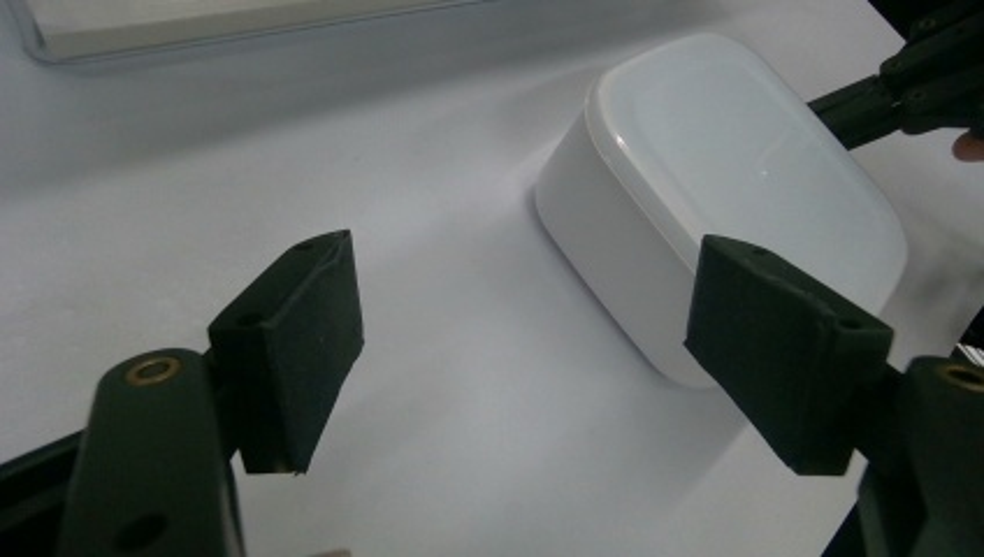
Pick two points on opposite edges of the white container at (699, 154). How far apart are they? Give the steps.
Actual span ≈ 12.0 cm
Opposite edges: (605, 302), (822, 128)
Span in the image = √((822 − 605)² + (302 − 128)²) = 278 px
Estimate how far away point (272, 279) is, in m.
0.083
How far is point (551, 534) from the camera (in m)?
0.164
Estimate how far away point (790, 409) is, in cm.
8.2
